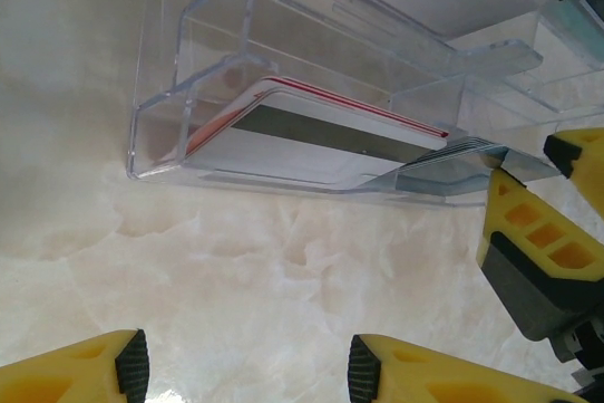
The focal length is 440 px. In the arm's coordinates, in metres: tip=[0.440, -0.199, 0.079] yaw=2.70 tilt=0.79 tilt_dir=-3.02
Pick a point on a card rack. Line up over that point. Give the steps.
Card rack: at (236, 16)
Where the gripper would land: (124, 288)
Error right in the image ~ 0.042 m
Error up in the image ~ 0.093 m
Image right, in the arm's axes = (cos(yaw), sin(yaw)) = (cos(2.70), sin(2.70)) = (-0.904, 0.427)
Image up, in the arm's axes = (-sin(yaw), cos(yaw)) = (-0.427, -0.904)
Move = error right * image right + error up * image up = 0.042 * (-0.904, 0.427) + 0.093 * (-0.427, -0.904) = (-0.078, -0.066) m
New position = tip + move = (0.440, -0.199) + (-0.078, -0.066) = (0.362, -0.265) m
Length of the move = sqrt((-0.078)**2 + (-0.066)**2) = 0.102 m
Lined up before the move (within 0.02 m)? 0.102 >= 0.02, so no
